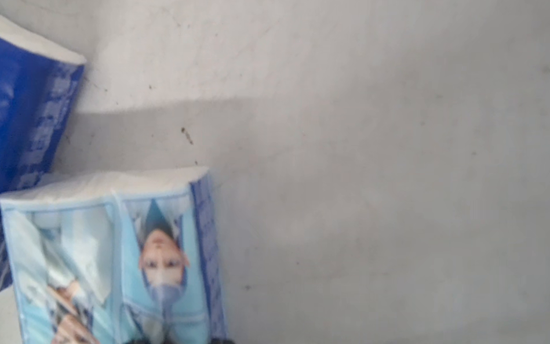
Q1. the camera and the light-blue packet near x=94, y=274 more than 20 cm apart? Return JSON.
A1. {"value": false}

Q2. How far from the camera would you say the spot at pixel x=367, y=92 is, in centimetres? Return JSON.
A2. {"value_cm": 10.0}

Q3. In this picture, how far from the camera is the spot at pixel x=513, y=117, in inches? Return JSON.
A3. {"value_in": 3.9}

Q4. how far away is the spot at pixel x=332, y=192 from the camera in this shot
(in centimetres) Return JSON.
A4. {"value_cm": 10.5}

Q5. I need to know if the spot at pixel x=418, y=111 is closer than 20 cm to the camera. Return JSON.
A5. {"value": true}

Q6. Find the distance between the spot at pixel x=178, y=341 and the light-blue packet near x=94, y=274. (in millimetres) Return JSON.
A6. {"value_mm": 23}

